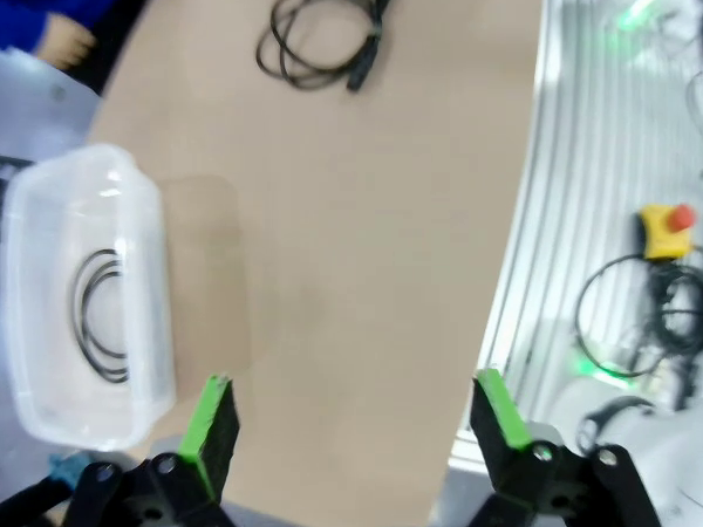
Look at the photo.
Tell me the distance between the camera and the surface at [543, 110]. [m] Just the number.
0.608
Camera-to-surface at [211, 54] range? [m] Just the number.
0.523
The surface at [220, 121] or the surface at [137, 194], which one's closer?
surface at [137, 194]
